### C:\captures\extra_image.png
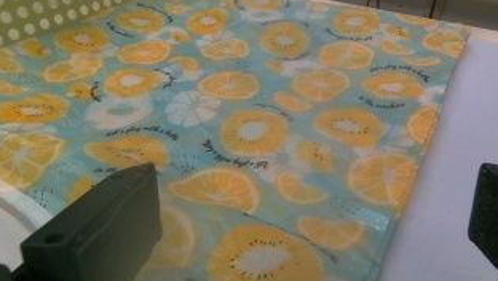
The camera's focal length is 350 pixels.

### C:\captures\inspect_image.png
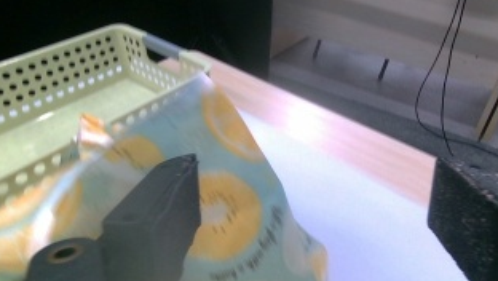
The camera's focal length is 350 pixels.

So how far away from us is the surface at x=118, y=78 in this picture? 0.555 m
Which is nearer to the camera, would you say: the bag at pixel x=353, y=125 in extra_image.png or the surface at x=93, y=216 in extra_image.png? the surface at x=93, y=216 in extra_image.png
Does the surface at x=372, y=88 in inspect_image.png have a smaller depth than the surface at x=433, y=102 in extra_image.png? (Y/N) N
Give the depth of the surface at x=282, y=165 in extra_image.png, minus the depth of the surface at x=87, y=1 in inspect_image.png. -0.970 m
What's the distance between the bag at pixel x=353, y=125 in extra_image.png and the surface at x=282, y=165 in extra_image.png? 0.063 m
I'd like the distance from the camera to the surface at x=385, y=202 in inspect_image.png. 0.314 m
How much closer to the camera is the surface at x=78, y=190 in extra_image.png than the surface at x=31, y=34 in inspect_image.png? 0.906 m
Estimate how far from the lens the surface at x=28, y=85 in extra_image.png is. 0.301 m
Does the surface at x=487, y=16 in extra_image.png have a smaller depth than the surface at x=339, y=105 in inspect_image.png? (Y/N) Y
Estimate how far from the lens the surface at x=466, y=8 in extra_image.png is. 1.245 m
